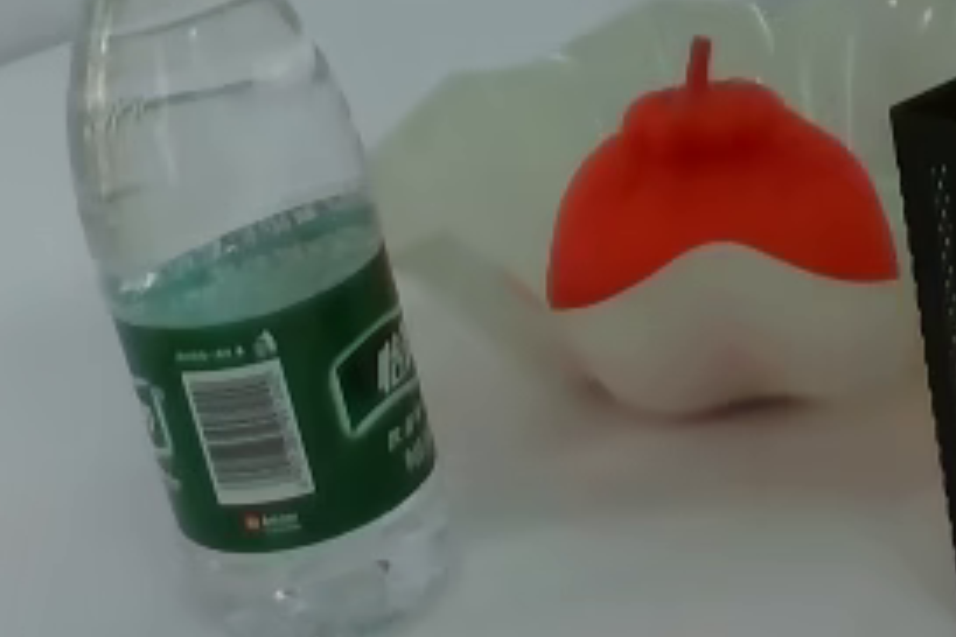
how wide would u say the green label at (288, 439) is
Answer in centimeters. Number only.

5.5

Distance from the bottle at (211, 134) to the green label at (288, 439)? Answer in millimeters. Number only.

65

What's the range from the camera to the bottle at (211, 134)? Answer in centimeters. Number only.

42.2

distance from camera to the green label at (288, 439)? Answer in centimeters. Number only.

43.4

